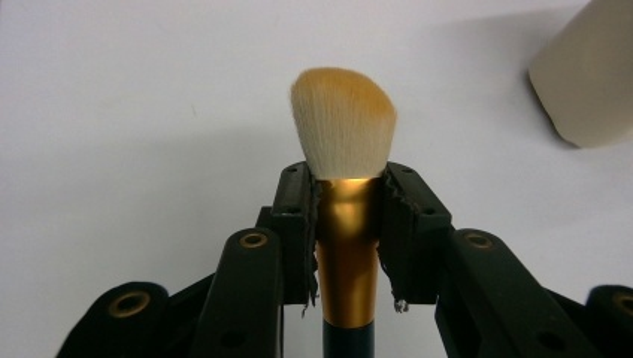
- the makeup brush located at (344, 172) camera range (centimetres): 8
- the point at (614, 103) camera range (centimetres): 19
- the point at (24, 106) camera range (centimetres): 21
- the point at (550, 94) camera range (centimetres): 23
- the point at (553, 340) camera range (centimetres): 5
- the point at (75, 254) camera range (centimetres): 18
